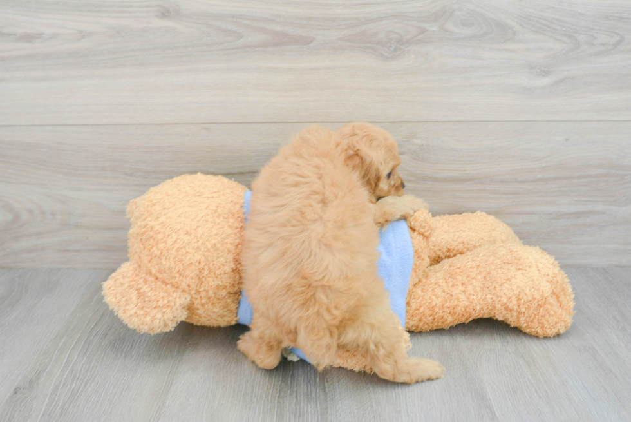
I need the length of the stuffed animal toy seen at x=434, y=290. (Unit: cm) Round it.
The physical length of the stuffed animal toy seen at x=434, y=290 comes to roughly 49 cm.

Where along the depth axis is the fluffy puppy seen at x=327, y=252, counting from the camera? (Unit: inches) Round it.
The estimated depth of the fluffy puppy seen at x=327, y=252 from the camera is 20 in.

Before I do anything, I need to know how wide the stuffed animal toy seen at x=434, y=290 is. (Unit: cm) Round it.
To fit around the stuffed animal toy seen at x=434, y=290, the fingers should spread 22 cm.

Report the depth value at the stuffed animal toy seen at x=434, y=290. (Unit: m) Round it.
The depth of the stuffed animal toy seen at x=434, y=290 is 0.64 m.

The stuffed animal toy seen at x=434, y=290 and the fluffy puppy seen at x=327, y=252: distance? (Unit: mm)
The distance of the stuffed animal toy seen at x=434, y=290 from the fluffy puppy seen at x=327, y=252 is about 185 mm.

